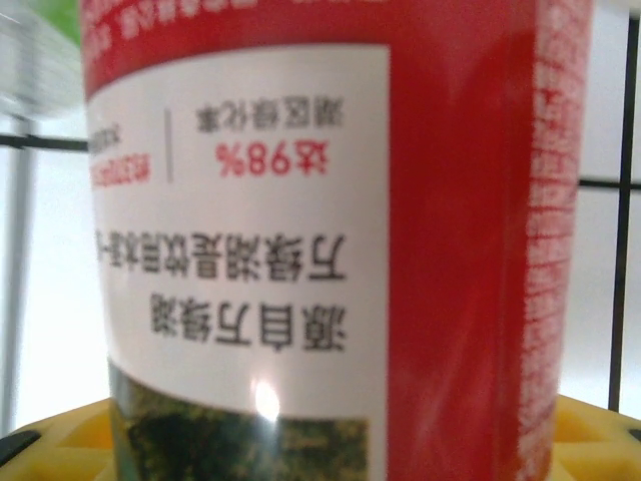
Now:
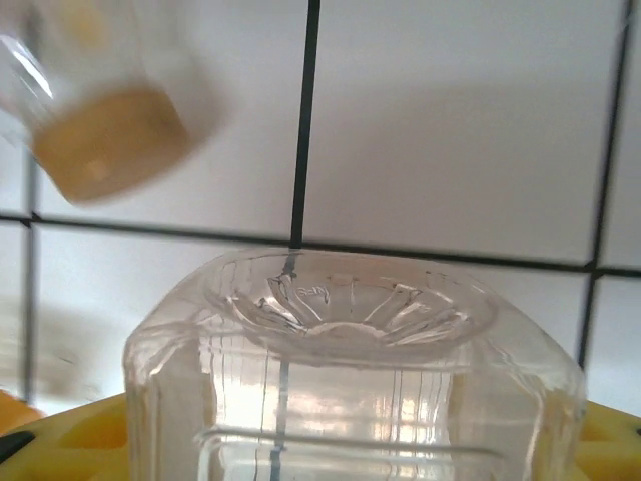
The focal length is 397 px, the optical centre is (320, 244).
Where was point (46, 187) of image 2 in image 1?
out of view
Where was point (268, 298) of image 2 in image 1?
out of view
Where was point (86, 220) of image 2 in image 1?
out of view
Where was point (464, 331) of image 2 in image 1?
out of view
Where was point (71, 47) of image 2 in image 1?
out of view
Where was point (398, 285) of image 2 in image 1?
out of view
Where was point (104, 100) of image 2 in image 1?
out of view
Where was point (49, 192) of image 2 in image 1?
out of view
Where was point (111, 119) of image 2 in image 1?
out of view
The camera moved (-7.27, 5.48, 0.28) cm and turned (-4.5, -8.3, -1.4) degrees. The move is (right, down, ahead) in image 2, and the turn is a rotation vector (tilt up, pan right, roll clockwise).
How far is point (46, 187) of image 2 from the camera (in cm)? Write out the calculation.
In image 1: out of view, so can't triangulate
Estimated depth: about 14.4 cm
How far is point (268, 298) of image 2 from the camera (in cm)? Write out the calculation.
In image 1: out of view, so can't triangulate
Estimated depth: about 13.7 cm
